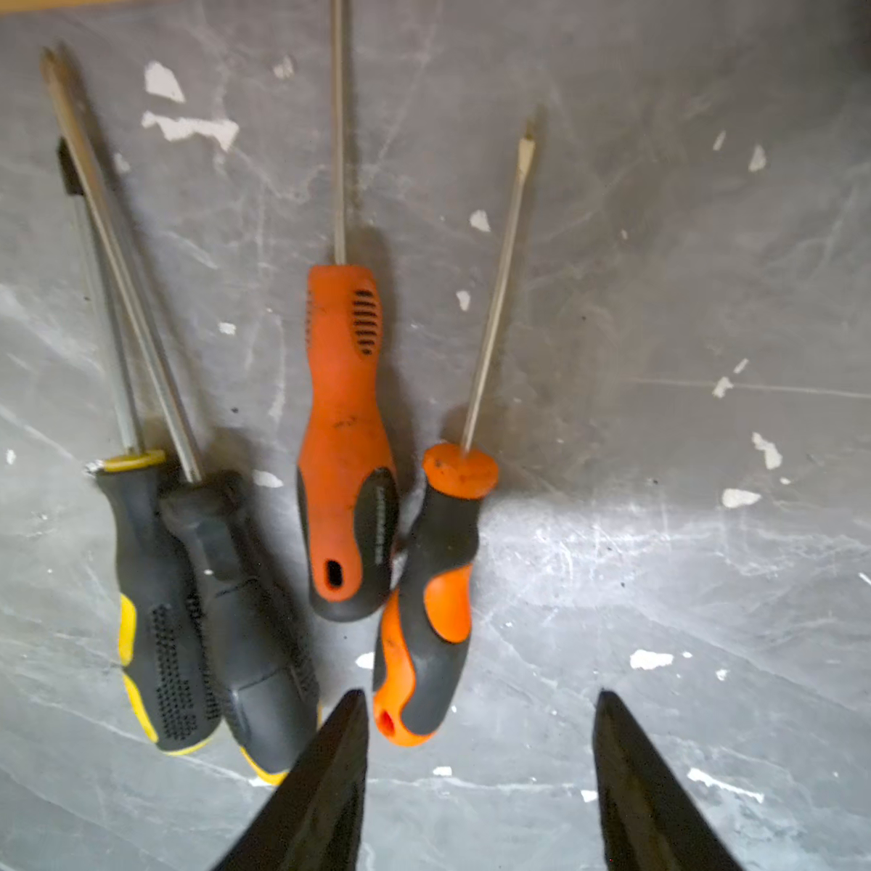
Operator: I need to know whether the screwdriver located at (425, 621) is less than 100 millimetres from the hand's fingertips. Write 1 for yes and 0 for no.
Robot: 1
